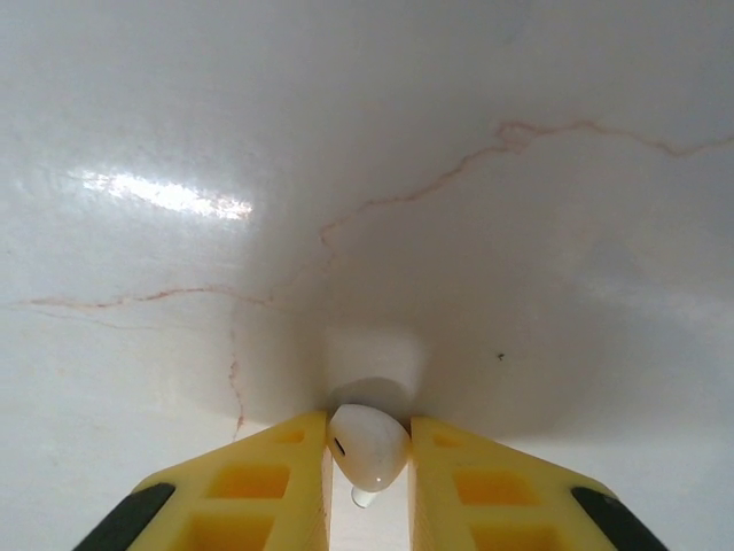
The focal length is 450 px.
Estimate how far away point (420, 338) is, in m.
0.078
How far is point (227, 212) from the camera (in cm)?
6.5
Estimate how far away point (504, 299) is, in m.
0.072
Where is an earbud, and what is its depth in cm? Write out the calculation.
Location: (368, 442)
Edge pixels: (351, 405), (388, 485)
Size in the image = sqrt((388 - 351)^2 + (485 - 405)^2) = 88 px
Actual size: about 1.7 cm
Distance from the camera = focal length * actual size / size in the image = 450 * 1.7 / 88 = 8.7 cm
